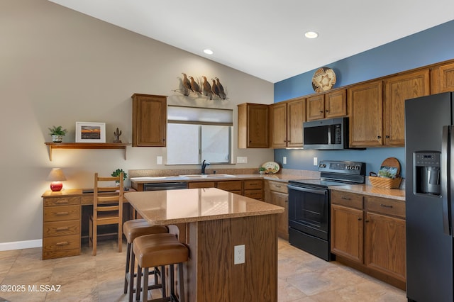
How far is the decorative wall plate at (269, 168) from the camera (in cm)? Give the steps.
Opposite edges: (261, 167), (280, 167)
True span ≈ 34.0 cm
Span in pixels = 280 - 261 = 19 px
Focal length ≈ 300 px
Distance = focal length · true span / span in pixels = 300 · 34.0 / 19 = 536.8 cm
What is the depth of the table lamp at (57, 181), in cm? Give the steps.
Opposite edges: (56, 168), (56, 191)
True span ≈ 31.6 cm
Span in pixels = 191 - 168 = 23 px
Distance = focal length · true span / span in pixels = 300 · 31.6 / 23 = 412.2 cm
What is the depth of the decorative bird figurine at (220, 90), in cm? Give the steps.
Opposite edges: (216, 77), (224, 99)
True span ≈ 41.0 cm
Span in pixels = √((224 - 216)² + (99 - 77)²) = 23 px
Distance = focal length · true span / span in pixels = 300 · 41.0 / 23 = 534.8 cm
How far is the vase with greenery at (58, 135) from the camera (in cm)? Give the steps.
Opposite edges: (49, 132), (66, 132)
True span ≈ 22.3 cm
Span in pixels = 66 - 49 = 17 px
Distance = focal length · true span / span in pixels = 300 · 22.3 / 17 = 393.5 cm
